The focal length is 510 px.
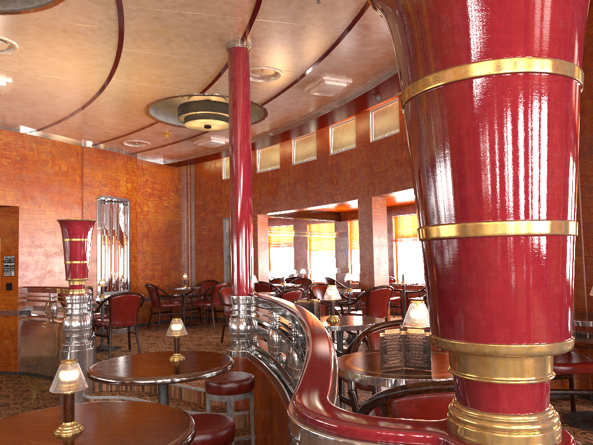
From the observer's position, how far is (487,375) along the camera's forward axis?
0.77 metres

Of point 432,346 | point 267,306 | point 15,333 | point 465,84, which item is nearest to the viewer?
point 465,84

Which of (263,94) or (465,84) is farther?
(263,94)

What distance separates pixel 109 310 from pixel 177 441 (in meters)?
5.05

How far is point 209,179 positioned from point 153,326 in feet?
10.4

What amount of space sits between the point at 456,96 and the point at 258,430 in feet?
12.5

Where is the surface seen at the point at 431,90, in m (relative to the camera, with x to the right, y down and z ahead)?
(0.21, -0.21, 0.78)

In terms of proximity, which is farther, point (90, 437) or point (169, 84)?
point (169, 84)

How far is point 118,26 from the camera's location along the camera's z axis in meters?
4.42

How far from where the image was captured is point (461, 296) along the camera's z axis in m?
0.76

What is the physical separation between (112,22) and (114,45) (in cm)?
49

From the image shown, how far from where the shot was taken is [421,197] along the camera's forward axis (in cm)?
83

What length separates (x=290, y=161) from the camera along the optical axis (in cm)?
909

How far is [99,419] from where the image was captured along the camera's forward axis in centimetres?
197

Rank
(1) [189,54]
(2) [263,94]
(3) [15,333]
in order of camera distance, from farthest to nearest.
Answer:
1. (3) [15,333]
2. (2) [263,94]
3. (1) [189,54]

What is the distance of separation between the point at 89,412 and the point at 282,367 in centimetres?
153

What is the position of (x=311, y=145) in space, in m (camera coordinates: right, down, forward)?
(0.25, -1.44, 8.73)

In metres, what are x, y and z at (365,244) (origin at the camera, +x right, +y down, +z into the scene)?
(1.00, 0.21, 7.51)

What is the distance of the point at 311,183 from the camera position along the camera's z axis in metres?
8.63

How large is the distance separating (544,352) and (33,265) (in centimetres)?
823

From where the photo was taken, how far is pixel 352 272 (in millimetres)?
11664

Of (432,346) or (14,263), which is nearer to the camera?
(432,346)

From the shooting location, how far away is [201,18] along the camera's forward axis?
14.2ft
